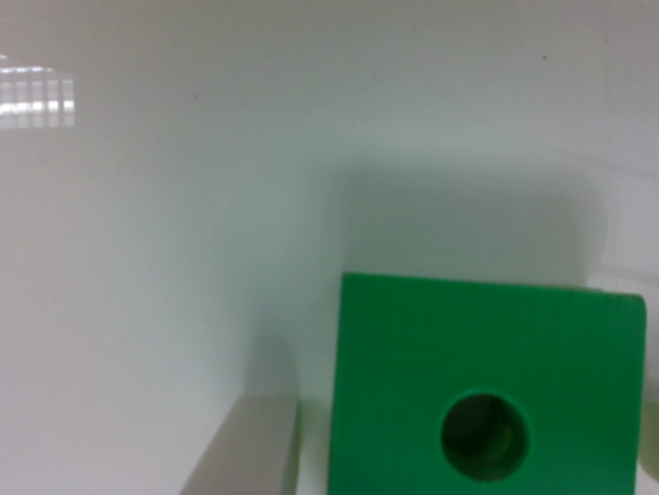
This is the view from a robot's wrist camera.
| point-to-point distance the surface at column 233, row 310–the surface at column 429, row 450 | 6 cm |
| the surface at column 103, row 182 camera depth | 15 cm |
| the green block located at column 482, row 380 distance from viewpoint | 12 cm |
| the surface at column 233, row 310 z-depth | 15 cm |
